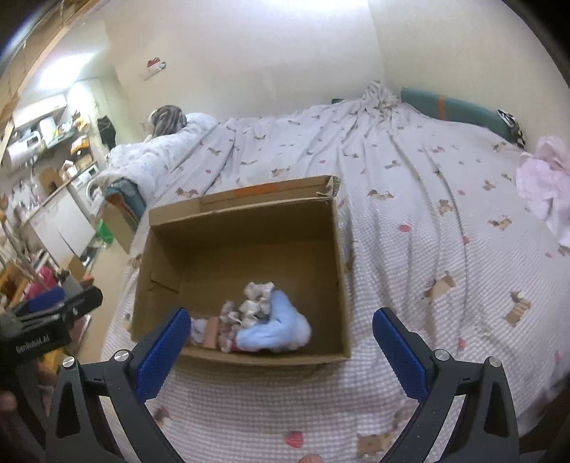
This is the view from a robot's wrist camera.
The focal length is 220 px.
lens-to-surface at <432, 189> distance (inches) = 17.3
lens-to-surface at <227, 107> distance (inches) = 56.8
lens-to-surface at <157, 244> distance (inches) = 12.5
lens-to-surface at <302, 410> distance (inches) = 8.1
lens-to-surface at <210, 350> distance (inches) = 10.8
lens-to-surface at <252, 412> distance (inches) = 8.4
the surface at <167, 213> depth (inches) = 13.9
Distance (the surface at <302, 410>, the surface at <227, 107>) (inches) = 72.8
